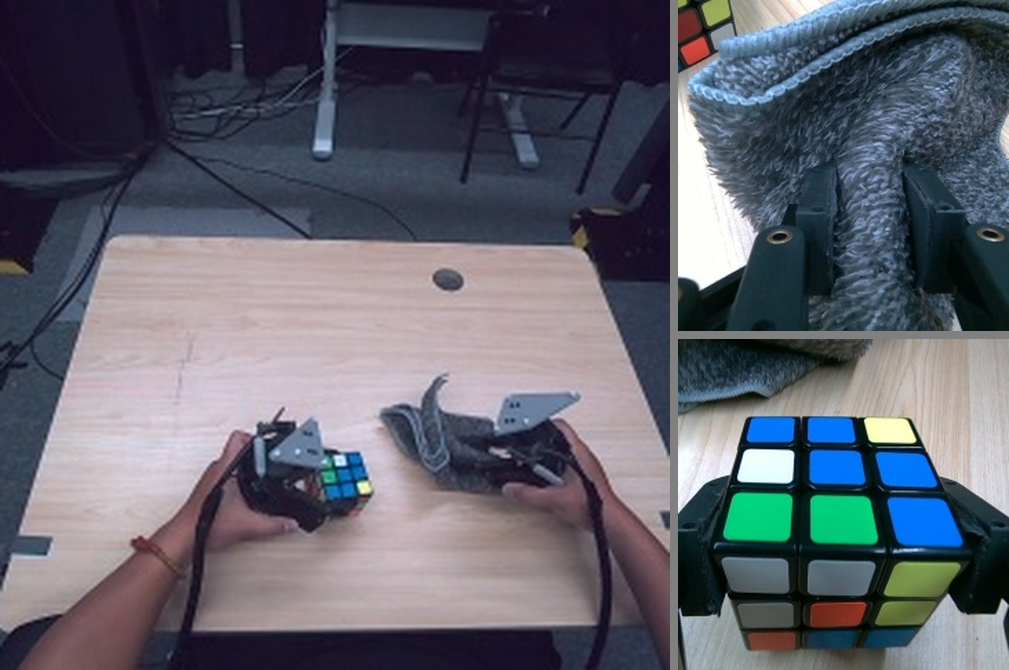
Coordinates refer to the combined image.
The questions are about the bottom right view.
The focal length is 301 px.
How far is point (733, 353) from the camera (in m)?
0.182
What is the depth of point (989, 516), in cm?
7.5
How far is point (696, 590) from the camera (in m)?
0.076
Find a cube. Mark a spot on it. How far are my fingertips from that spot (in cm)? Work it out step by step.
Where the fingertips would meet: pixel (834, 509), depth ~ 11.2 cm
Cube: pixel (835, 518), depth ~ 7.3 cm
Forward = object depth - fingertip depth = 7.3 - 11.2 = -3.9 cm
Right of the fingertips ~ -0.3 cm
Down from the fingertips ~ 0.2 cm
Straight-line distance = sqrt(forward**2 + right**2 + down**2) = sqrt((-3.9)**2 + (-0.3)**2 + 0.2**2) = 3.9 cm
